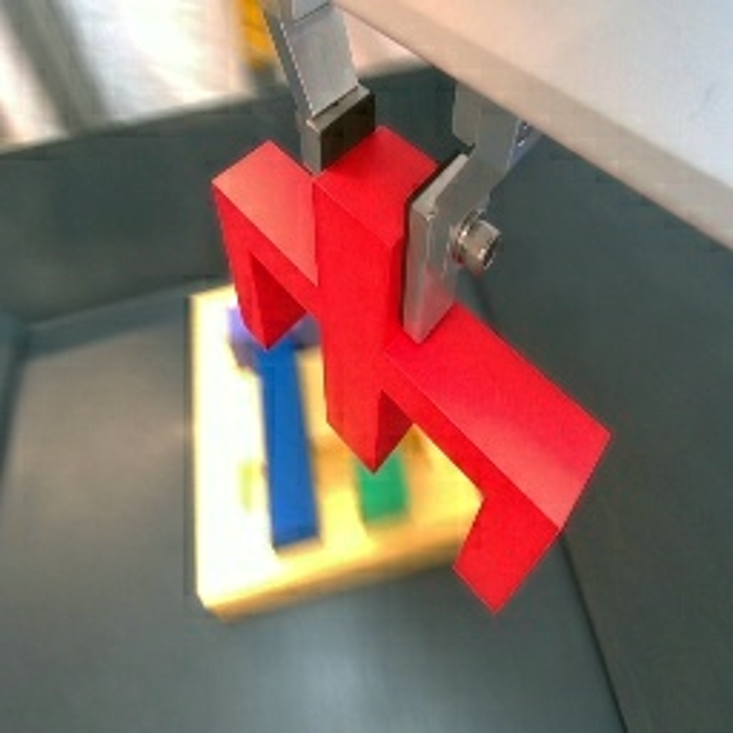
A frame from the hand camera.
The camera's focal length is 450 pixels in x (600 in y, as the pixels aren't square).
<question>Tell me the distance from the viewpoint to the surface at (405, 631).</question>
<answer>37.4 centimetres</answer>
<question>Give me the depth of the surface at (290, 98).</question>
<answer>44.2 centimetres</answer>
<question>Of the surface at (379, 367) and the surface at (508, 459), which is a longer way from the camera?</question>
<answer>the surface at (379, 367)</answer>
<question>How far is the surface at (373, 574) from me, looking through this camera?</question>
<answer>38.8 centimetres</answer>
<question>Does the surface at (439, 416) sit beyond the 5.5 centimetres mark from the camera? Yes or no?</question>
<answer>yes</answer>
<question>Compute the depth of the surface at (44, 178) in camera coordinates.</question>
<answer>43.7 centimetres</answer>
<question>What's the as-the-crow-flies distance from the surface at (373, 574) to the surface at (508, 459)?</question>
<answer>28.8 centimetres</answer>
